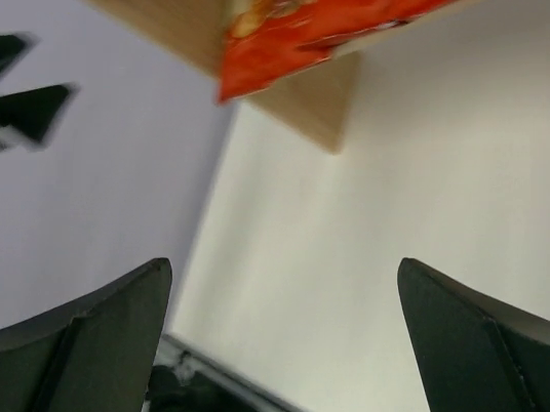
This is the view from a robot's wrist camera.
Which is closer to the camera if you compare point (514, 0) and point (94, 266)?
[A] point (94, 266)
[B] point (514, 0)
B
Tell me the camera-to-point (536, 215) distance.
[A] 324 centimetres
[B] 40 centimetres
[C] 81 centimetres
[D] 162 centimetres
B
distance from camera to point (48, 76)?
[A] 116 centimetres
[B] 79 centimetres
B
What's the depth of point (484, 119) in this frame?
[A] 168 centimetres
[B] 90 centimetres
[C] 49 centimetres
C
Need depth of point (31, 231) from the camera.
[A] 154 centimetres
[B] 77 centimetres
B
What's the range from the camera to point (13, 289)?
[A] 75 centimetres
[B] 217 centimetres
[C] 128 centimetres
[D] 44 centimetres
A
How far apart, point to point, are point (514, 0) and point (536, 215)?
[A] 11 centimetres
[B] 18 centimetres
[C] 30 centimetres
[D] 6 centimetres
C
